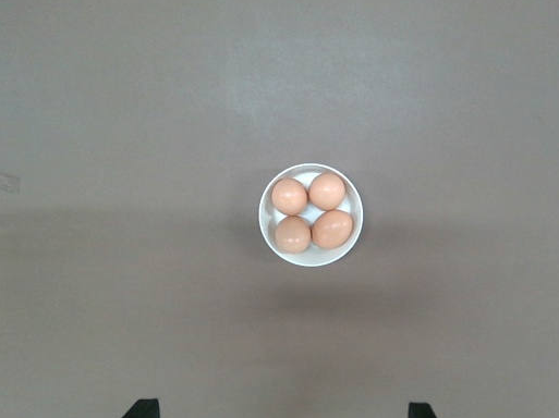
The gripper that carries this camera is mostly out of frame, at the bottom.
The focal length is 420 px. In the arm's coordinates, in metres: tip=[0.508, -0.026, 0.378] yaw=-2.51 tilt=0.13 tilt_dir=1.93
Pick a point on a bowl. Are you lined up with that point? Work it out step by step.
Bowl: pixel (316, 256)
Where the gripper would land: (313, 238)
Gap right in the image ≈ 0.004 m
Gap up in the image ≈ -0.022 m
Image right, in the arm's axes = (cos(yaw), sin(yaw)) = (cos(-2.51), sin(-2.51)) = (-0.807, -0.590)
Image up, in the arm's axes = (-sin(yaw), cos(yaw)) = (0.590, -0.807)
Move = gap right × image right + gap up × image up = 0.004 × (-0.807, -0.590) + (-0.022) × (0.590, -0.807) = (-0.016, 0.015) m
Target = tip + move = (0.508, -0.026) + (-0.016, 0.015) = (0.492, -0.011) m
Length of the move = √((-0.016)² + 0.015²) = 0.022 m
Lined up (within 0.02 m)? 0.022 ≥ 0.02, so no
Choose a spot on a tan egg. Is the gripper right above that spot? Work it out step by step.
Tan egg: pixel (292, 236)
Where the gripper would land: (313, 238)
Gap right in the image ≈ -0.024 m
Gap up in the image ≈ 0.005 m
Image right, in the arm's axes = (cos(yaw), sin(yaw)) = (cos(-2.51), sin(-2.51)) = (-0.807, -0.590)
Image up, in the arm's axes = (-sin(yaw), cos(yaw)) = (0.590, -0.807)
Move = gap right × image right + gap up × image up = -0.024 × (-0.807, -0.590) + 0.005 × (0.590, -0.807) = (0.022, 0.010) m
Target = tip + move = (0.508, -0.026) + (0.022, 0.010) = (0.530, -0.016) m
Length of the move = √(0.022² + 0.010²) = 0.024 m
Lined up (within 0.02 m)? 0.024 ≥ 0.02, so no
